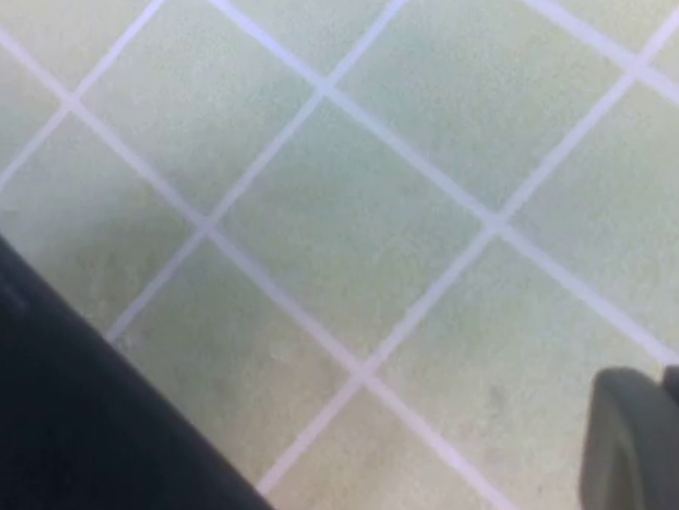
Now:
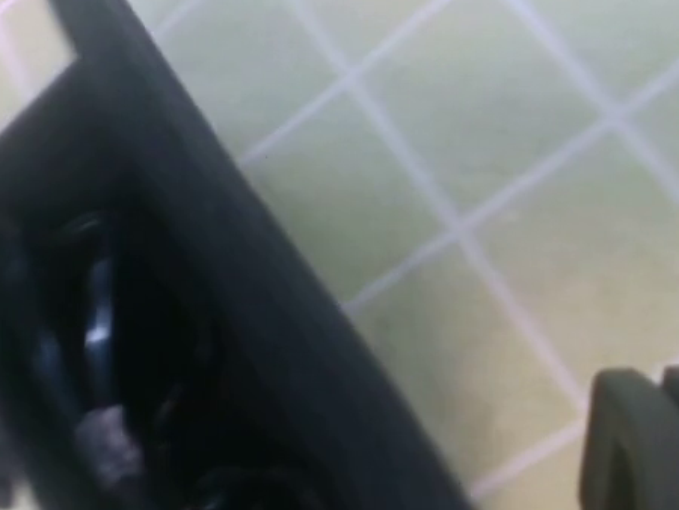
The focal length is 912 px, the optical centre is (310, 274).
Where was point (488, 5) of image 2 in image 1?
[68, 142]
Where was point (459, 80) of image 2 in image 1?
[56, 219]
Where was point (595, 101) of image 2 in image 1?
[181, 217]
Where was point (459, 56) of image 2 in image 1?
[52, 196]
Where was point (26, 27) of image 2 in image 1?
out of view
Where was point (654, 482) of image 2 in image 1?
on the gripper
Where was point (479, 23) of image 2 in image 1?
[63, 161]
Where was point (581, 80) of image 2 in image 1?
[165, 199]
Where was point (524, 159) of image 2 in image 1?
[130, 284]
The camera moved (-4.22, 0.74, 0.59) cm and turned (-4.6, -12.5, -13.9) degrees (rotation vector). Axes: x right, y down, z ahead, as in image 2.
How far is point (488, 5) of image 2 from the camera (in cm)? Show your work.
In image 1: (68, 142)
Lens distortion: small
With the camera's turn undone = (68, 142) rotated by (4.6, 12.5, 13.9) degrees = (315, 41)
Parallax in x = 315 - 488 = -173 px
Pixels from centre = 315 - 310 = 5 px
Depth = (focal length * move right - pixels from centre * move ahead) / parallax = (912 * (-4.22) - 5 * 0.59) / (-173) = (-3848.64 - 2.95) / (-173) = -3851.59 / (-173) = 22.3 cm
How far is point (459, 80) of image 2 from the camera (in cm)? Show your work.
In image 1: (56, 219)
Lens distortion: small
With the camera's turn undone = (56, 219) rotated by (4.6, 12.5, 13.9) degrees = (287, 114)
Parallax in x = 287 - 459 = -172 px
Pixels from centre = 287 - 310 = -23 px
Depth = (focal length * move right - pixels from centre * move ahead) / parallax = (912 * (-4.22) - (-23) * 0.59) / (-172) = (-3848.64 - (-13.57)) / (-172) = -3835.07 / (-172) = 22.3 cm
